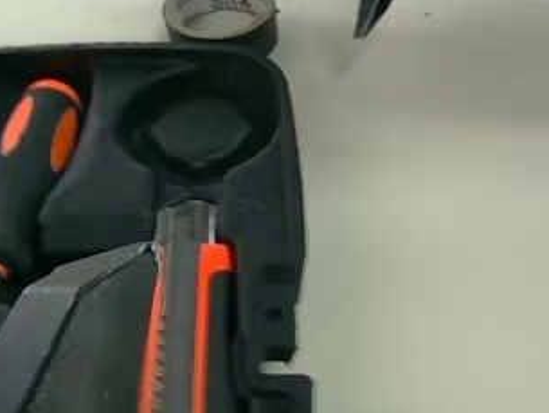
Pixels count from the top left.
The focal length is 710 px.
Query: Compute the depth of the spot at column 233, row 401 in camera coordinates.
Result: Roughly 185mm.
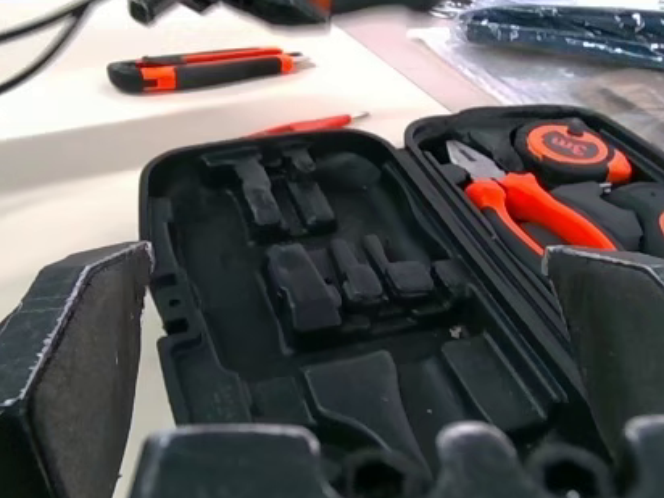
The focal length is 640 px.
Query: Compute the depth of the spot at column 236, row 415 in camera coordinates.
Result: Roughly 221mm.
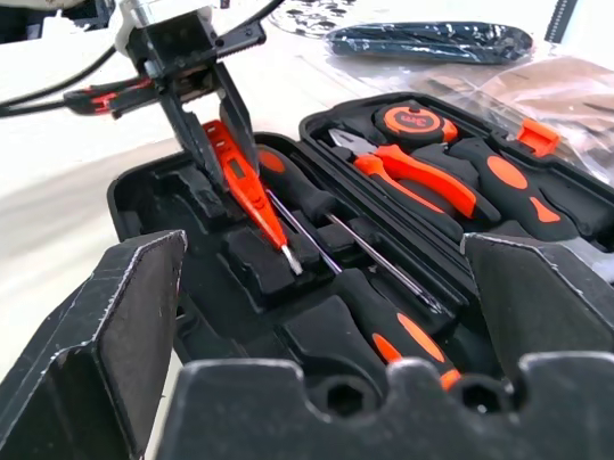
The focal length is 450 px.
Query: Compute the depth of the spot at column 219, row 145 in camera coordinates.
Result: Roughly 283mm.
